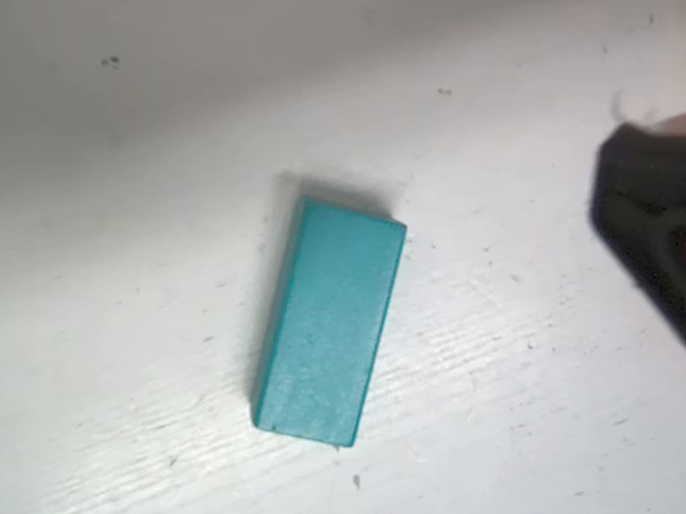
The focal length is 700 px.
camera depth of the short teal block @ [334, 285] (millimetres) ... 184
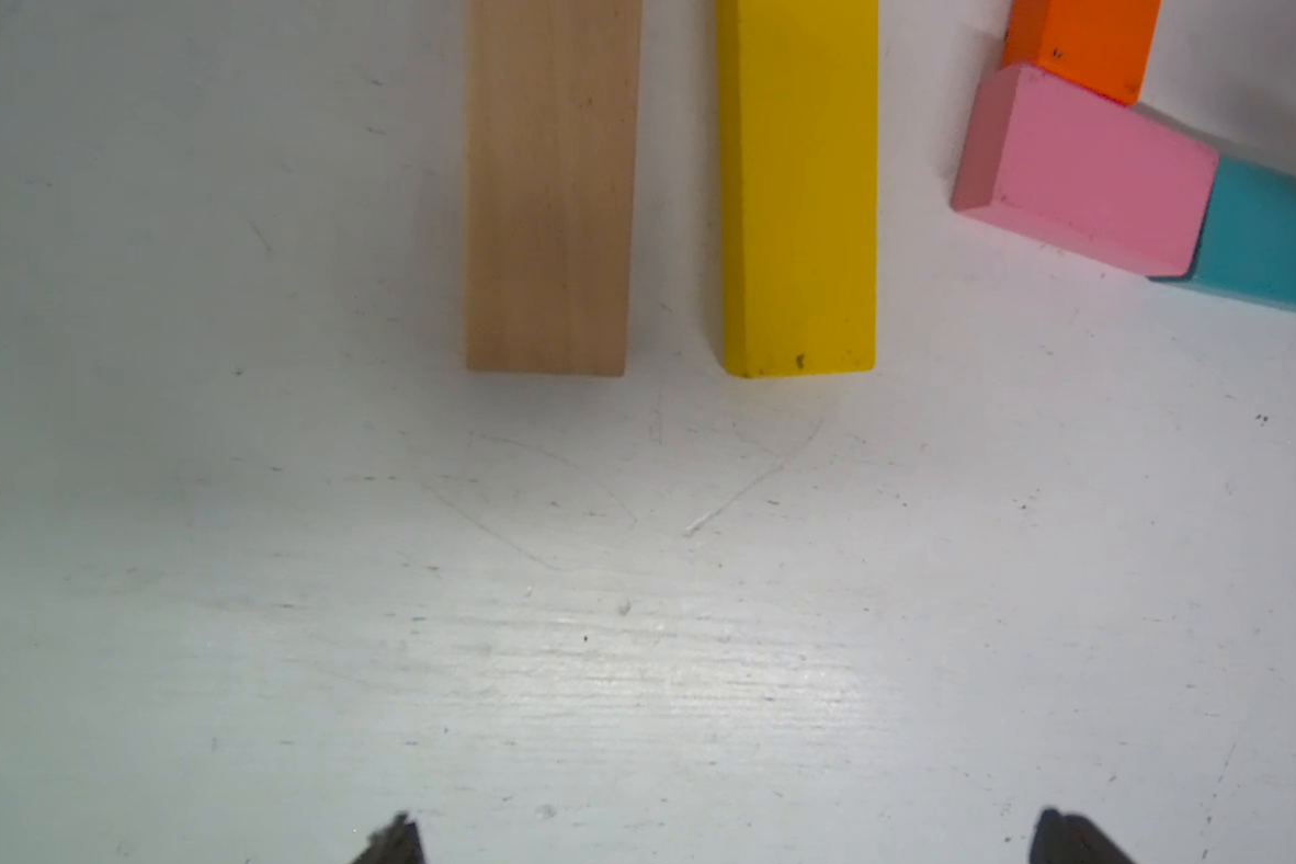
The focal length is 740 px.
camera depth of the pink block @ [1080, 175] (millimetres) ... 156
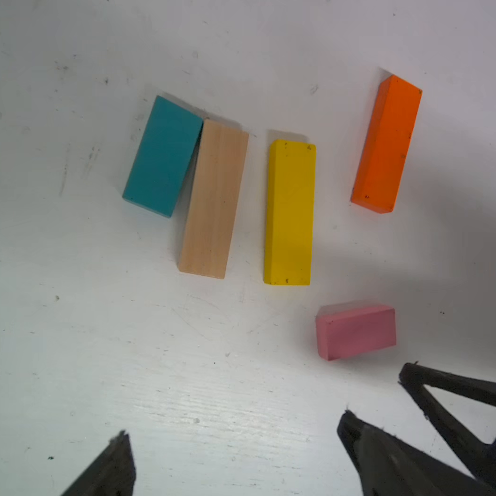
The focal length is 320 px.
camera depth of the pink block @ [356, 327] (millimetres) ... 229
